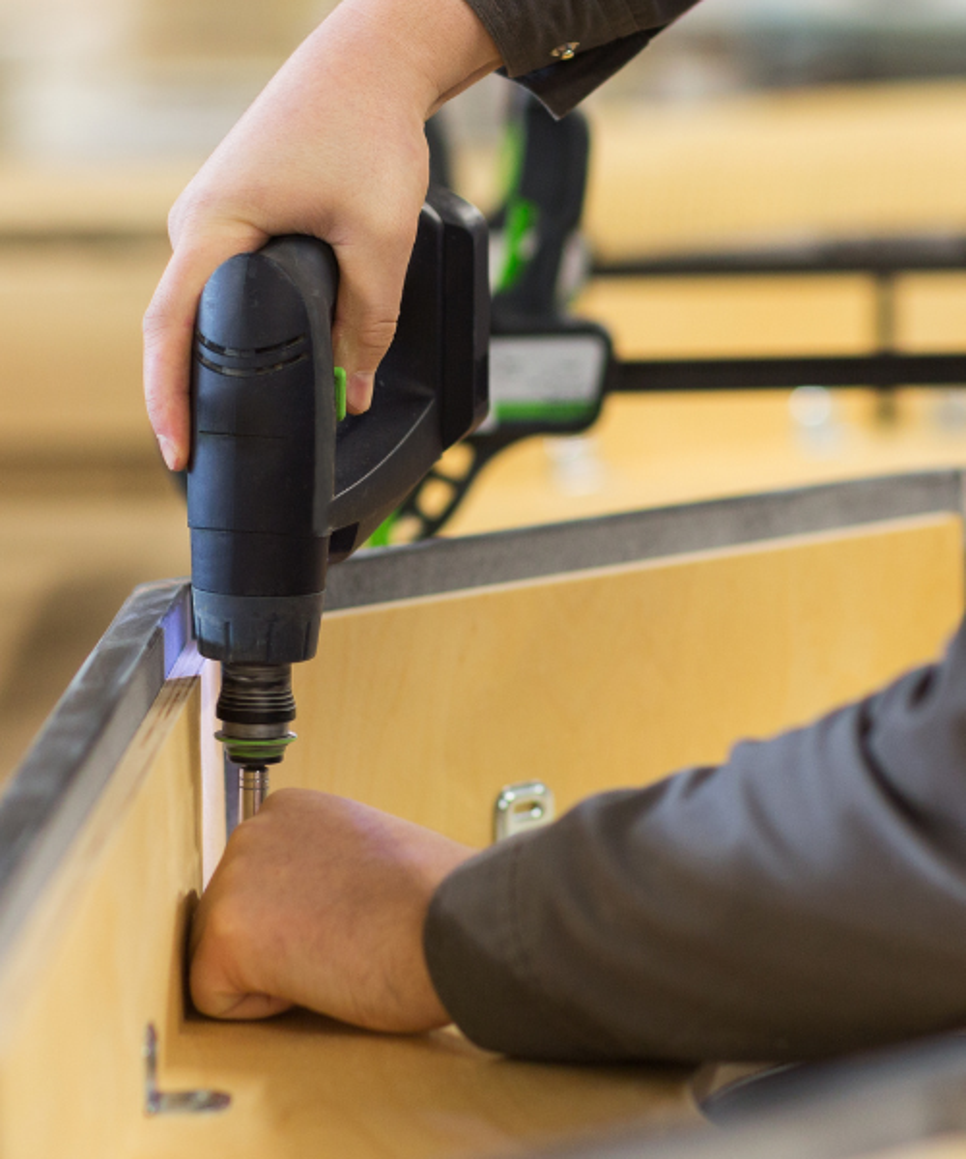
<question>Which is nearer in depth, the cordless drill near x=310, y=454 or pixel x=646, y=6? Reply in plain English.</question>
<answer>Closer: the cordless drill near x=310, y=454</answer>
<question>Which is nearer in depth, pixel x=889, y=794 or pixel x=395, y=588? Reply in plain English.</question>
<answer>Closer: pixel x=889, y=794</answer>
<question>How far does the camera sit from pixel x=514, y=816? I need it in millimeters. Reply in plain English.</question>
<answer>935 mm.</answer>
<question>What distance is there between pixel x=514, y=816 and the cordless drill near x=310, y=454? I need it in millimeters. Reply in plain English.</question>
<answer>The distance is about 251 mm.</answer>
